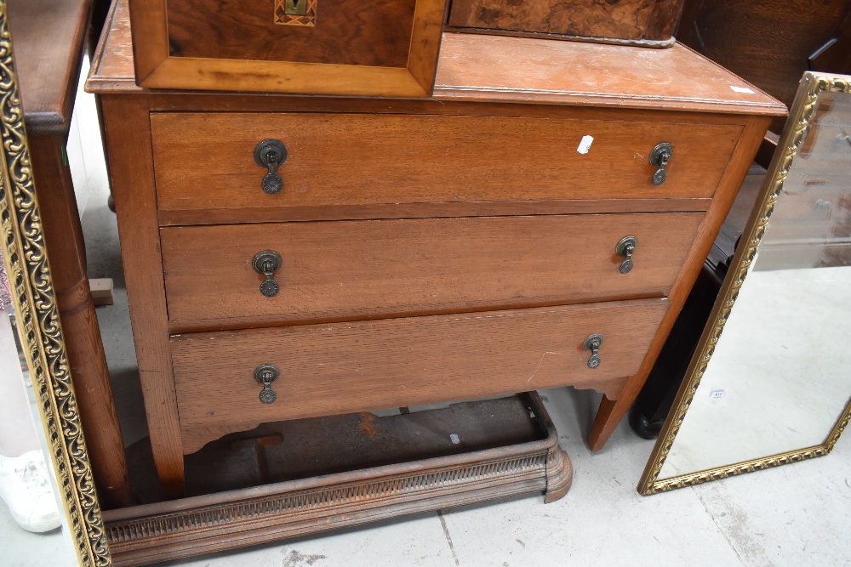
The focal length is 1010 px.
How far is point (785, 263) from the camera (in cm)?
179.5
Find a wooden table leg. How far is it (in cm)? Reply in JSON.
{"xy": [80, 320], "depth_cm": 143.4}
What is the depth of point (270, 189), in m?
1.39
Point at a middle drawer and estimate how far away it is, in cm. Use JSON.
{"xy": [416, 268], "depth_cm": 156.5}
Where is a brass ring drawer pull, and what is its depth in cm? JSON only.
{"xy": [271, 163], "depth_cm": 137.1}
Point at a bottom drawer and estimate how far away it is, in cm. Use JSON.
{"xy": [402, 364], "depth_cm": 168.8}
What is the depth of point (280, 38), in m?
1.26
